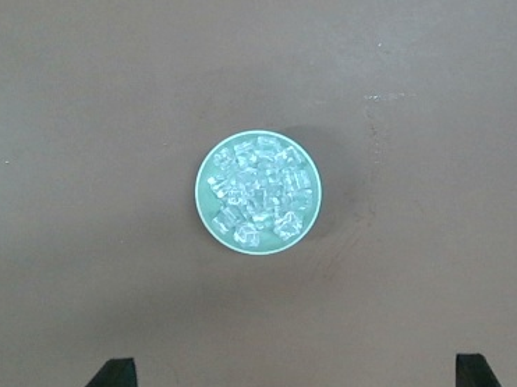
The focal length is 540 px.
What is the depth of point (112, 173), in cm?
62.0
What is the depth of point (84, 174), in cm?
62.0
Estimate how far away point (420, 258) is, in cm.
64.1
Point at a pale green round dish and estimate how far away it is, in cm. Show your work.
Location: (269, 244)
Edges: (195, 192), (321, 192)
Span in the image = 321 - 195 = 126 px
True span ≈ 13.4 cm
Distance = focal length × true span / span in the image = 540 × 13.4 / 126 = 57.4 cm
